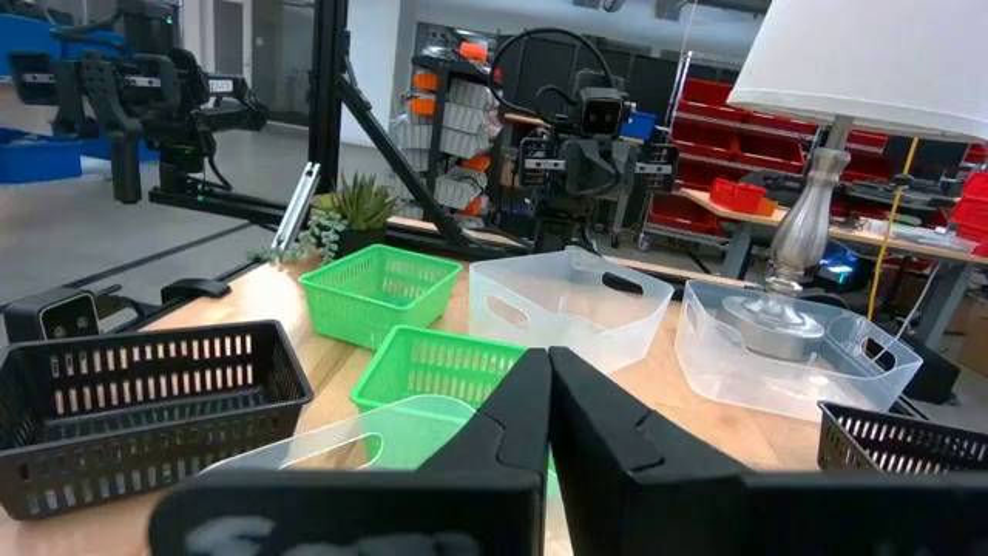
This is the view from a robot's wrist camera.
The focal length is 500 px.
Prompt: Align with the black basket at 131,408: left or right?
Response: left

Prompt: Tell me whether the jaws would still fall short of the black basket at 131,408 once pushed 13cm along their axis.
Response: yes

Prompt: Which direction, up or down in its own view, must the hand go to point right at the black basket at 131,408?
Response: down

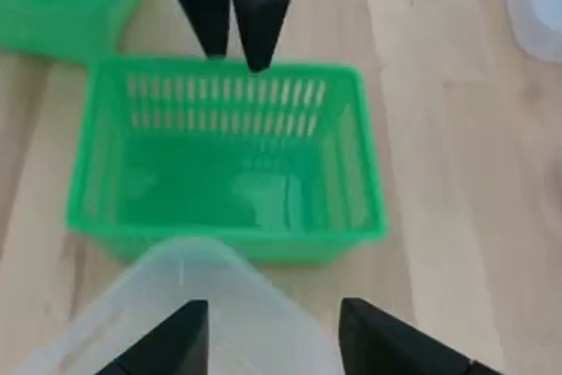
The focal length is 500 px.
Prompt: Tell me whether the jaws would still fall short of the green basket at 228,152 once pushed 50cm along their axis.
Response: no

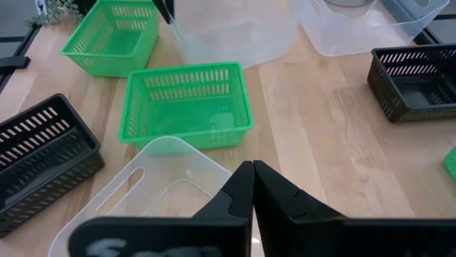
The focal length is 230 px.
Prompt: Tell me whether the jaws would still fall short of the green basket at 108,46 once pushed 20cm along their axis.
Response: yes

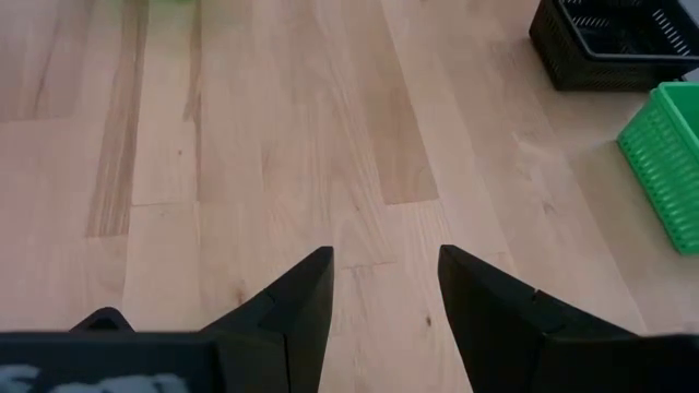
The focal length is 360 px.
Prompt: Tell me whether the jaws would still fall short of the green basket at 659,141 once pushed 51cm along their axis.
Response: no

